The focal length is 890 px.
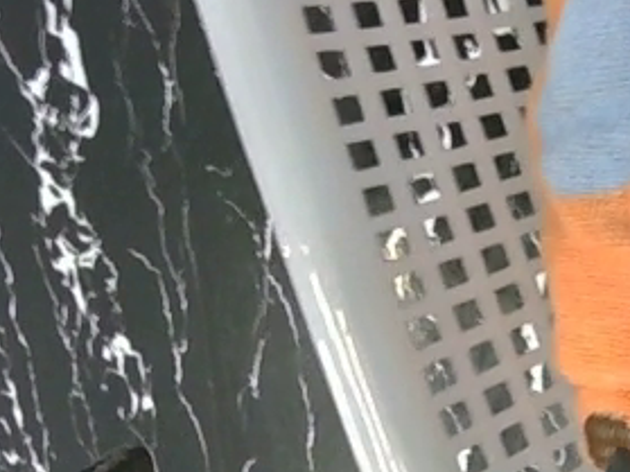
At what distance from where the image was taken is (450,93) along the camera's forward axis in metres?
0.219

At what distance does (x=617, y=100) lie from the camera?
0.167 m

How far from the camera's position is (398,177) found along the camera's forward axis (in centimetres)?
20.2

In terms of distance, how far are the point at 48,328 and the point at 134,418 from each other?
74mm

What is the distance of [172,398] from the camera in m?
0.412

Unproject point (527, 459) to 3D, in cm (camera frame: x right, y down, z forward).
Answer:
(4.9, 5.2, 19.9)

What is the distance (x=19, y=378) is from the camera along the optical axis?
50.5 cm

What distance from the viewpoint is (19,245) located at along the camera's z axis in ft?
1.562

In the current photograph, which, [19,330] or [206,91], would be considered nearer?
[206,91]

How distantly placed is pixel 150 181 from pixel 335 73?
0.201 meters

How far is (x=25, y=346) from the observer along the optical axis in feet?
1.615

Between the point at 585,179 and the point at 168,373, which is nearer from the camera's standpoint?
the point at 585,179

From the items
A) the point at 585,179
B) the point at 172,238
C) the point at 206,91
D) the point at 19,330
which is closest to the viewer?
the point at 585,179

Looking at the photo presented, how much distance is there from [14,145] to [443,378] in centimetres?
32.5

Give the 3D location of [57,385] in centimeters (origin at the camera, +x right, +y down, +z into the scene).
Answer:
(-13.7, 8.0, 47.8)

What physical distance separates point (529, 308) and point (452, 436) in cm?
4.0

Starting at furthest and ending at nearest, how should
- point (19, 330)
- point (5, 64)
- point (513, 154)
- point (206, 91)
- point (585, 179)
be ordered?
point (19, 330) > point (5, 64) > point (206, 91) > point (513, 154) > point (585, 179)

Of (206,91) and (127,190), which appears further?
(127,190)

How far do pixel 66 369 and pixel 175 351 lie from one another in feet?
0.310

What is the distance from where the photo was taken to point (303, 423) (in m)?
0.356

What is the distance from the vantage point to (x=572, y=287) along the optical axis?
179mm

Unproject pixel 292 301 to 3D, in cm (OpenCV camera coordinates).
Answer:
(-0.8, 2.6, 34.9)

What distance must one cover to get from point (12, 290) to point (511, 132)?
343 mm
